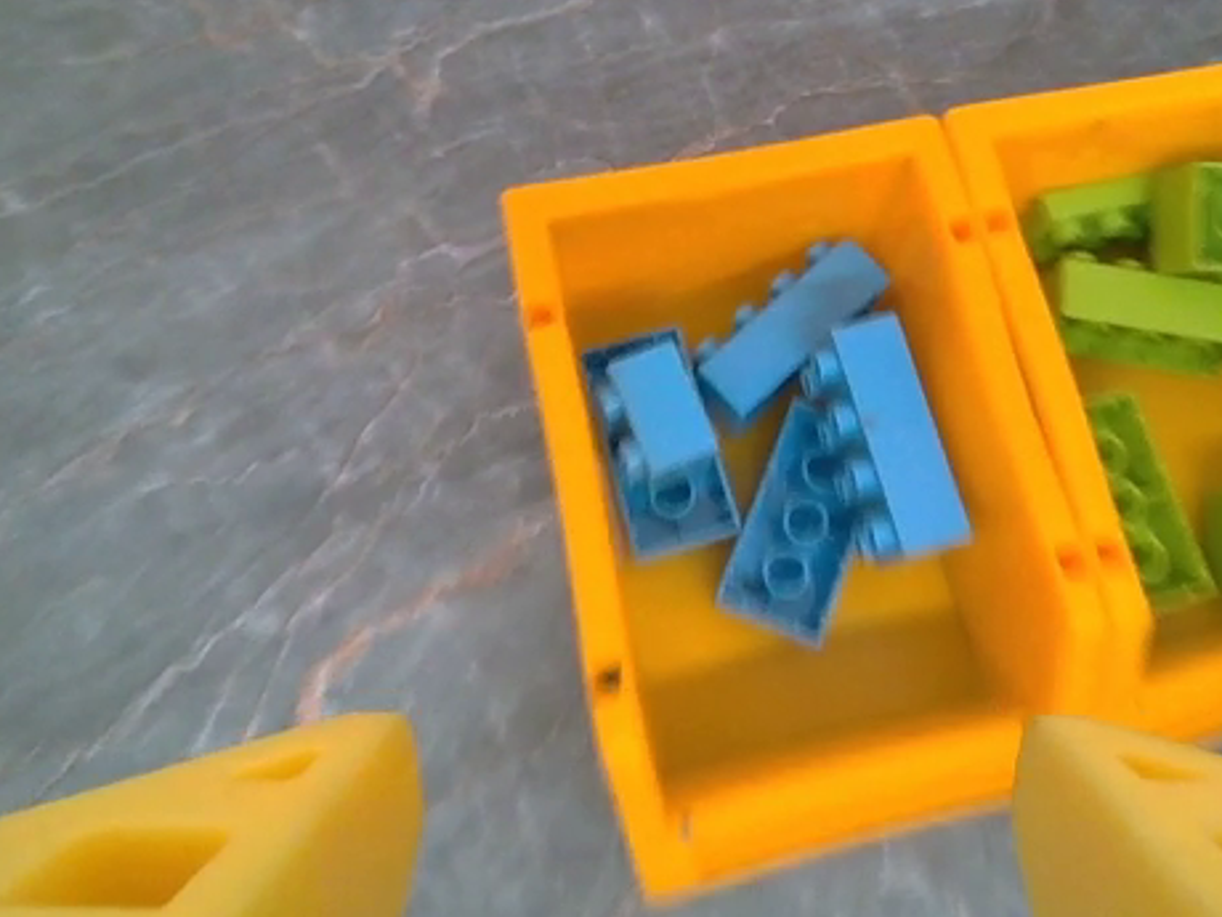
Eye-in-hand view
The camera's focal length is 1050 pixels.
- Swinging the camera to the right, is the lime green lego located at column 1172, row 567 lost from view later or earlier than the middle of the current shot?
- Later.
- If a robot used the light blue plastic brick located at column 864, row 386's position as its estimate of where the lime green lego located at column 1172, row 567 is, which way would that estimate be off in the image, left or right?
- Left.
- Suppose I flip the picture like a mirror. Where does the light blue lego located at column 676, row 509 land relative to the light blue plastic brick located at column 864, row 386: right or left?
- Right.
- Which of the lime green lego located at column 1172, row 567 or the light blue plastic brick located at column 864, row 386 sits with a smaller gap to the image's lower border?
- The lime green lego.
